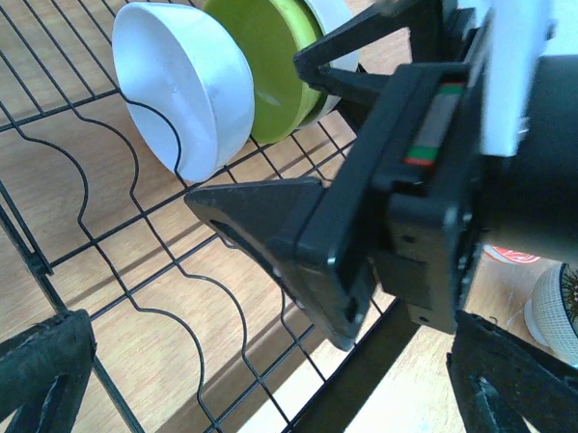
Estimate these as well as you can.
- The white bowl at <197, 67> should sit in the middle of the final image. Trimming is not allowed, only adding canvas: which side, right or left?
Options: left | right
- left
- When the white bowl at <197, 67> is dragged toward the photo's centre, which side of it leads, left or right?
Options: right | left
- right
